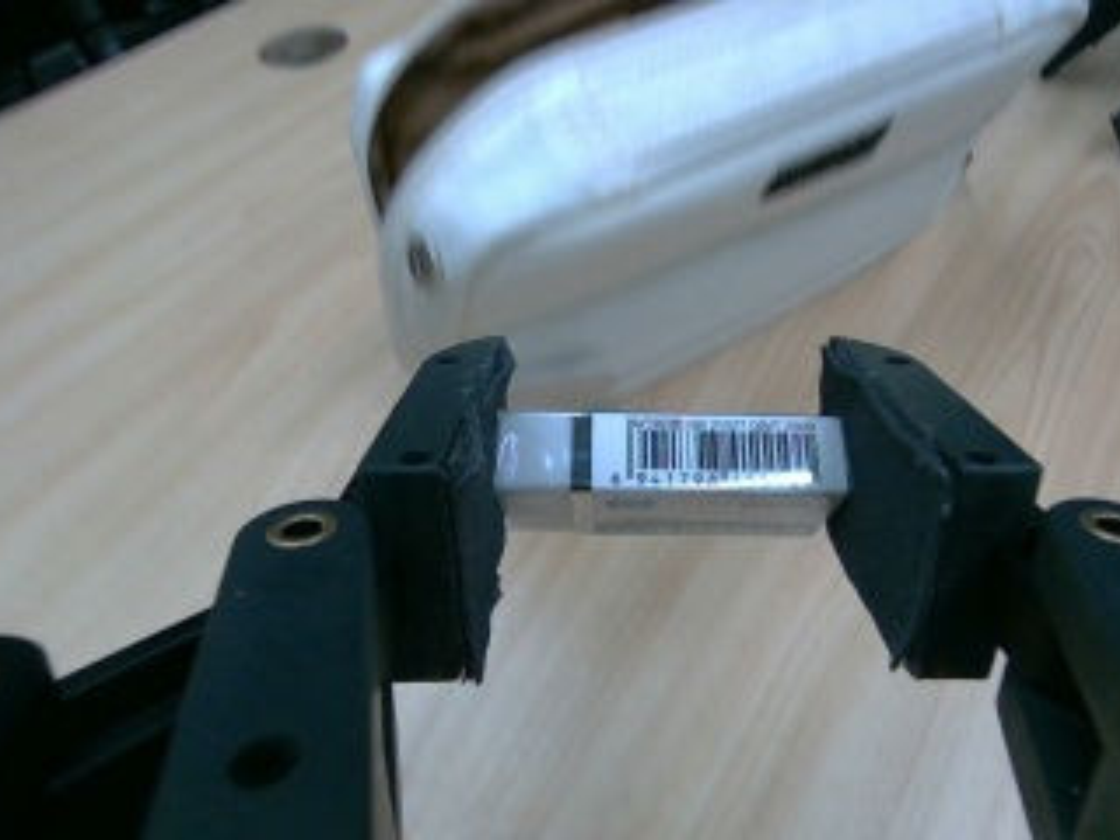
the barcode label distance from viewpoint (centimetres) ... 9.2
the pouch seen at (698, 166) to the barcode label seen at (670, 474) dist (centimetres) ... 9.6
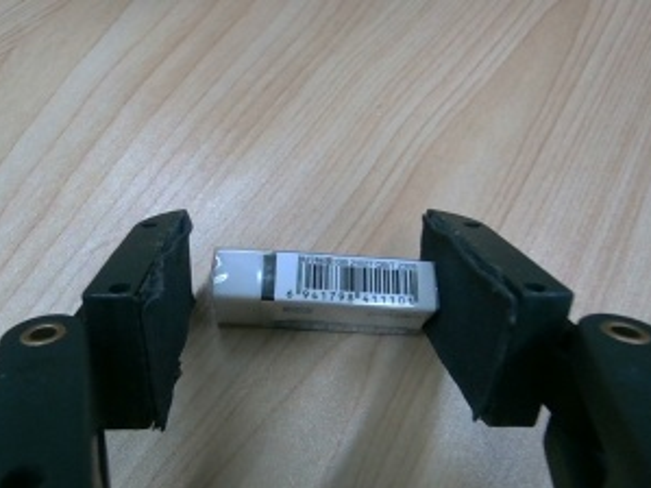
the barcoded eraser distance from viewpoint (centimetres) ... 8.6
